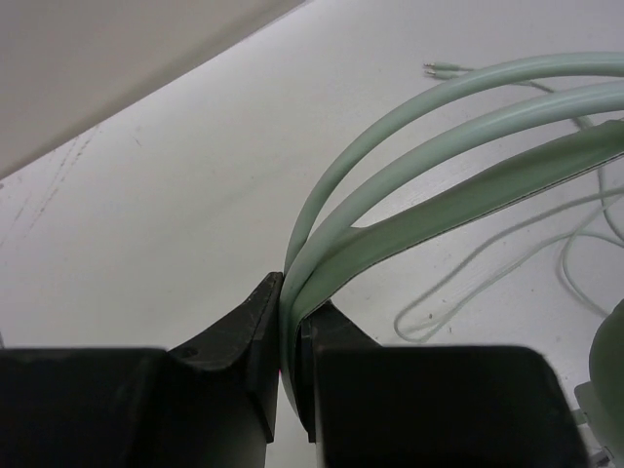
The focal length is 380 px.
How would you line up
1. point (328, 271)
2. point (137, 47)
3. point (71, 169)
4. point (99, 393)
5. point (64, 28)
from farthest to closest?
1. point (71, 169)
2. point (137, 47)
3. point (64, 28)
4. point (328, 271)
5. point (99, 393)

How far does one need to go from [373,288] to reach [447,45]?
1.182 feet

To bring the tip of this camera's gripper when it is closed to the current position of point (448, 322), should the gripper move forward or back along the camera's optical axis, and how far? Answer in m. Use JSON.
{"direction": "forward", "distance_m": 0.308}

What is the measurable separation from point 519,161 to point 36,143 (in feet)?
2.212

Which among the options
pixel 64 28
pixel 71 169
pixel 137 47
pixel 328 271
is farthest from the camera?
pixel 71 169

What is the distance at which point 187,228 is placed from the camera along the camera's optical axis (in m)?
0.526

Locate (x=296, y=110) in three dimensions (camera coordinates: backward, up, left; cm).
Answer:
(-54.4, 18.4, 2.5)

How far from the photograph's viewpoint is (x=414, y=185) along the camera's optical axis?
49.9cm

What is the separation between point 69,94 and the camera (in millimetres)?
525

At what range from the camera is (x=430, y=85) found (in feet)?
1.733

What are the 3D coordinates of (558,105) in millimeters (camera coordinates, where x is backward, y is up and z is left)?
(-92, 32, -59)

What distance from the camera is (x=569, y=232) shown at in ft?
1.512

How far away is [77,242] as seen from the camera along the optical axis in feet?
1.778

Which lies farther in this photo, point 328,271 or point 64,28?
point 64,28

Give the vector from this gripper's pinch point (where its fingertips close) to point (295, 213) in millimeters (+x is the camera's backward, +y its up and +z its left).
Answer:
(-363, 52, 19)

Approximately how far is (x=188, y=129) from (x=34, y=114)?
207mm

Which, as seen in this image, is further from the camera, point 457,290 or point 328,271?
point 457,290

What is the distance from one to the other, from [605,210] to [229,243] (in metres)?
0.475

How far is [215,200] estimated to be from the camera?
530 mm

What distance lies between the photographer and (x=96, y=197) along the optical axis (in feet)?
1.817

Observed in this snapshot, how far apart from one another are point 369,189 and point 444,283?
0.398 meters

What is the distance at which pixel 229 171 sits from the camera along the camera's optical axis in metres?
0.537

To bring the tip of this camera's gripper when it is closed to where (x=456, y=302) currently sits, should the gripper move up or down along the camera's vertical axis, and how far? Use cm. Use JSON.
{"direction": "down", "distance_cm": 6.1}

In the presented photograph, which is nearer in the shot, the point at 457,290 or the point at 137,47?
the point at 457,290

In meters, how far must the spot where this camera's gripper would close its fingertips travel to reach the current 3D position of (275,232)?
0.364

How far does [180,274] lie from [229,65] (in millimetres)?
321

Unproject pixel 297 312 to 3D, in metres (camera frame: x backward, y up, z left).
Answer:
(-0.108, -0.021, 0.005)
